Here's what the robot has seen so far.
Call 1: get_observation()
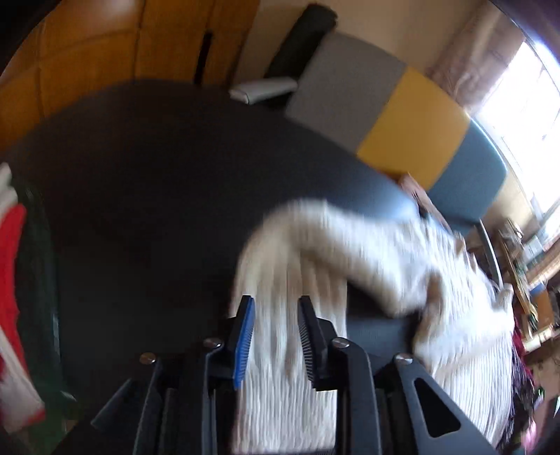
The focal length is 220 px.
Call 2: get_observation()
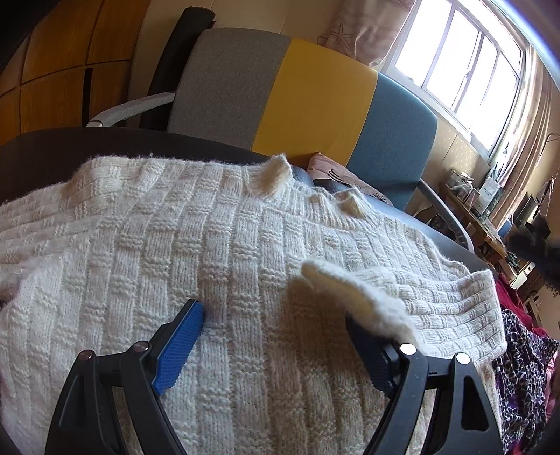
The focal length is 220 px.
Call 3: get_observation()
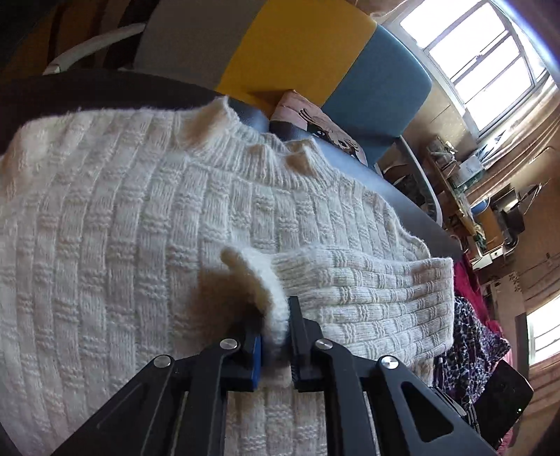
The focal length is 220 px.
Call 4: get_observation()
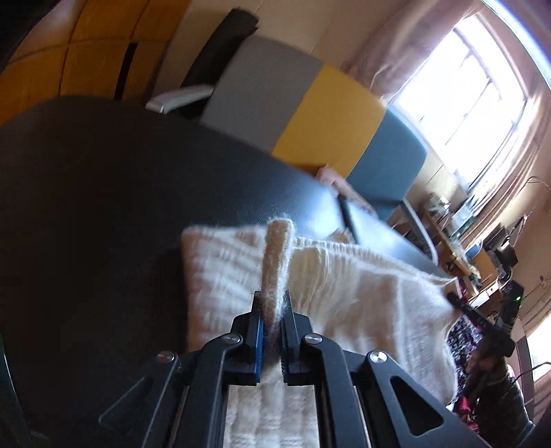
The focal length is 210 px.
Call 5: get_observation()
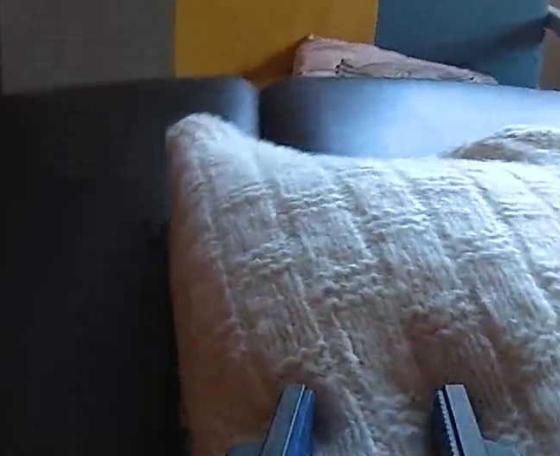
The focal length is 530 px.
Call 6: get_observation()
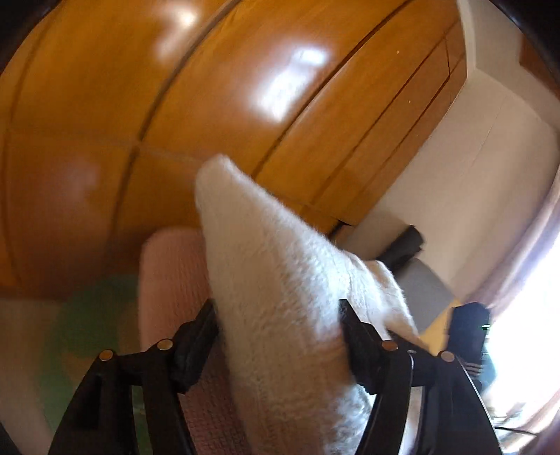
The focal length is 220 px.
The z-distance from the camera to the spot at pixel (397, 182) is 149 centimeters.
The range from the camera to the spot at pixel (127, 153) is 41 centimeters.
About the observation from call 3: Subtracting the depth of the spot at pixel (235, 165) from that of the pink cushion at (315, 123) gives 48 centimeters.
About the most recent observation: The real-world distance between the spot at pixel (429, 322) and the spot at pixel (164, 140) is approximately 153 centimeters.
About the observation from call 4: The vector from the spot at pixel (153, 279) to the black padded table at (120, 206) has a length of 10 centimeters.
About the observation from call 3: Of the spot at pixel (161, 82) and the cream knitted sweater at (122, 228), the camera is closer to the cream knitted sweater at (122, 228).
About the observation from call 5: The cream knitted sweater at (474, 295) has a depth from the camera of 13 centimeters.
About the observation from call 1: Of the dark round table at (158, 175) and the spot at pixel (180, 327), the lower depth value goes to the spot at pixel (180, 327).
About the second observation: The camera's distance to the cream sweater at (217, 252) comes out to 14 centimeters.
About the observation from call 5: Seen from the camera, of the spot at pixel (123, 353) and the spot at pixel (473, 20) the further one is the spot at pixel (473, 20).
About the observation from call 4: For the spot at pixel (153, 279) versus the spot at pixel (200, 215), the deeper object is the spot at pixel (200, 215).
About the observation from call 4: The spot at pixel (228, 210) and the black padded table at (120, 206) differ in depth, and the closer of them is the black padded table at (120, 206).
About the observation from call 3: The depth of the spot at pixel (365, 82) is 61 centimeters.
